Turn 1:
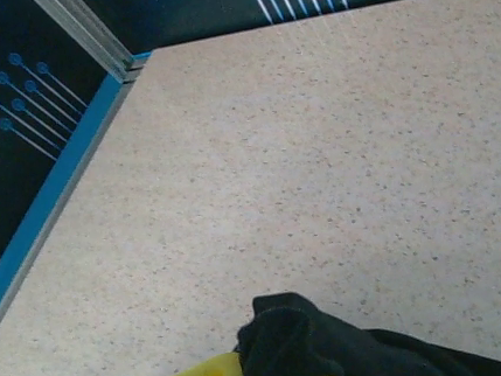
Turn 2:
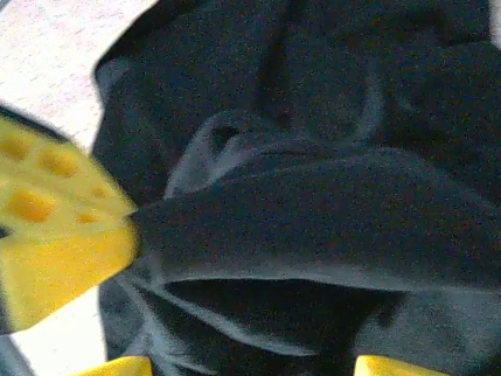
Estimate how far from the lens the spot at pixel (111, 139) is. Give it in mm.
The depth is 344 mm.
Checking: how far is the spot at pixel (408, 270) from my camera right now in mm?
That's 111 mm.
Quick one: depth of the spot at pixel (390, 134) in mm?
Close to 275 mm.
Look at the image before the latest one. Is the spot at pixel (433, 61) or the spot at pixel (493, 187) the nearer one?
The spot at pixel (493, 187) is nearer the lens.
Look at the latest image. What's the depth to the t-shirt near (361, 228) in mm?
I'd estimate 115 mm.
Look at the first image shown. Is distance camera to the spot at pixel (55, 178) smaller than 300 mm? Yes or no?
No
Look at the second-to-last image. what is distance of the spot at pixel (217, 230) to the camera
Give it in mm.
Depth: 467 mm.
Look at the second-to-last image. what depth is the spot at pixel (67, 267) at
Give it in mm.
563 mm from the camera.
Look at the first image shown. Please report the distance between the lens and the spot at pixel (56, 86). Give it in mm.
Roughly 736 mm from the viewpoint.
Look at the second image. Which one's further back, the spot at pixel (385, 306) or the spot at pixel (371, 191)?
The spot at pixel (385, 306).
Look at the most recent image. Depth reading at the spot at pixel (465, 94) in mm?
I'd say 277 mm.
